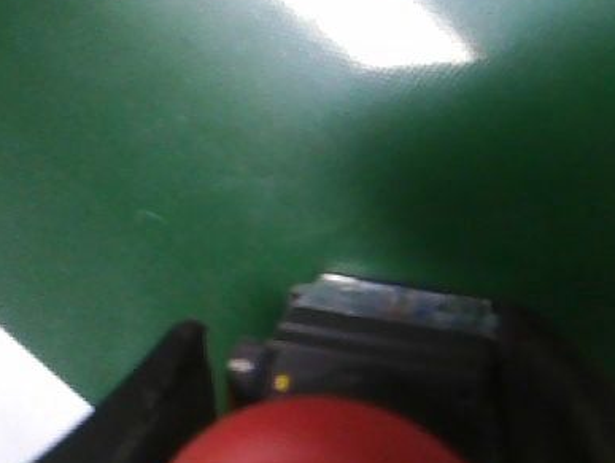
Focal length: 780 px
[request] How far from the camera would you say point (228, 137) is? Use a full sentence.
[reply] From the viewpoint of this photo, point (228, 137) is 150 mm away.
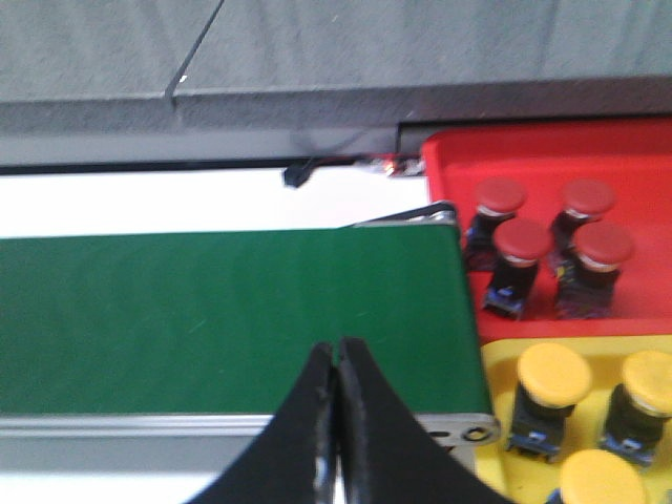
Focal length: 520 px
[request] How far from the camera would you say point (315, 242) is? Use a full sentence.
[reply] From the viewpoint of this photo, point (315, 242) is 378 mm away.
